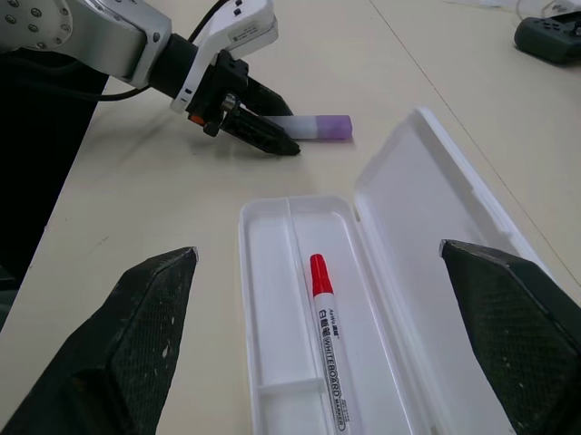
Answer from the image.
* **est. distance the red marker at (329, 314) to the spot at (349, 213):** 0.094 m
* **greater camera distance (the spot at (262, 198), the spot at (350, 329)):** The spot at (262, 198)
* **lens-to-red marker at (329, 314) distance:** 0.230 m
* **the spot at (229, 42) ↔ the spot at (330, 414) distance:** 0.262 m
